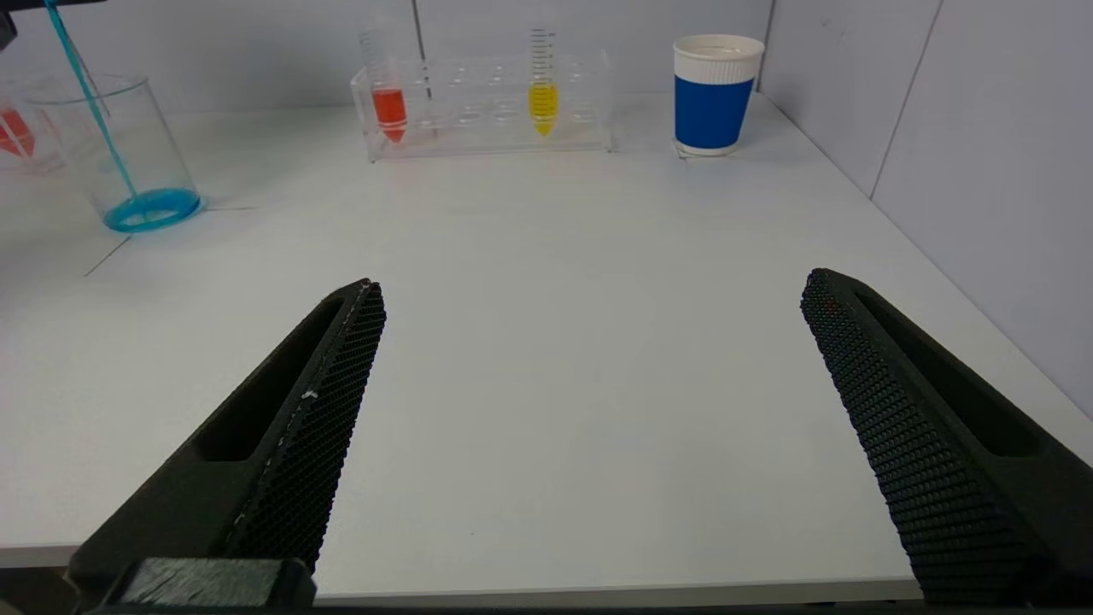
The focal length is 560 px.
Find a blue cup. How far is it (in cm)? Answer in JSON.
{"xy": [719, 58], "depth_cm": 45.4}
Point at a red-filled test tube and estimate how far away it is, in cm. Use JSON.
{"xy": [388, 101], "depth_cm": 51.6}
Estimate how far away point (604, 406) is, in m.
0.28
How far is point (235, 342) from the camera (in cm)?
33.1
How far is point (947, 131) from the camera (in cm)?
35.3
